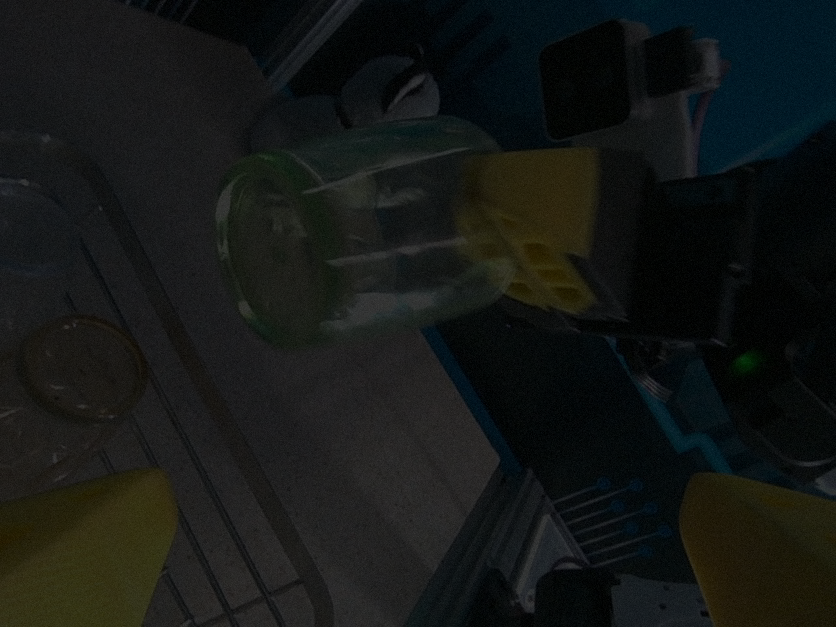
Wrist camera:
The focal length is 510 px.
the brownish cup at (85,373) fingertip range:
20.9 cm.
